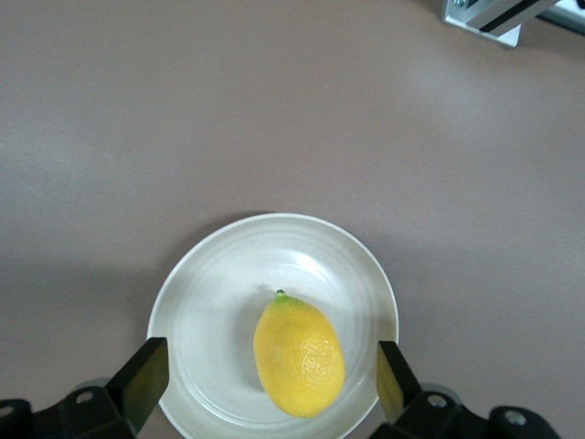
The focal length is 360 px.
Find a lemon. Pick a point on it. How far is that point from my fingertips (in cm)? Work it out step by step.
Where the fingertips would meet: pixel (273, 357), depth: about 16.4 cm
Lemon: pixel (297, 349), depth: about 24.0 cm
Ahead = object depth - fingertip depth = 24.0 - 16.4 = 7.6 cm
Right of the fingertips: about 1.2 cm
Down from the fingertips: about 2.4 cm
Total distance = sqrt(ahead^2 + right^2 + down^2) = sqrt(7.6^2 + 1.2^2 + 2.4^2) = 8.1 cm
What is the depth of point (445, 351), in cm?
33.7
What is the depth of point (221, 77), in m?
0.280
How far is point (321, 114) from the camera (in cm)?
29.9
